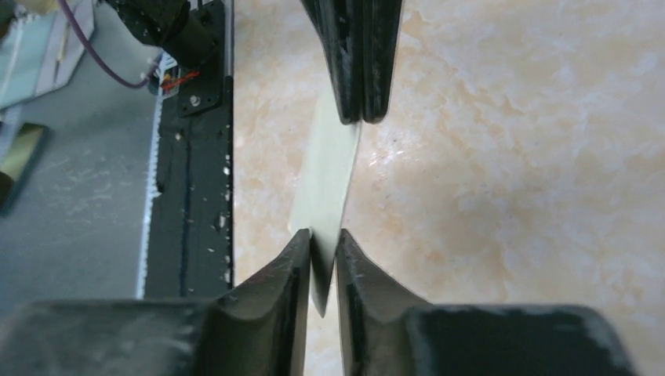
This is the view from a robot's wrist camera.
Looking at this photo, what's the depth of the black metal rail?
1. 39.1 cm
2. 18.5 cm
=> 1
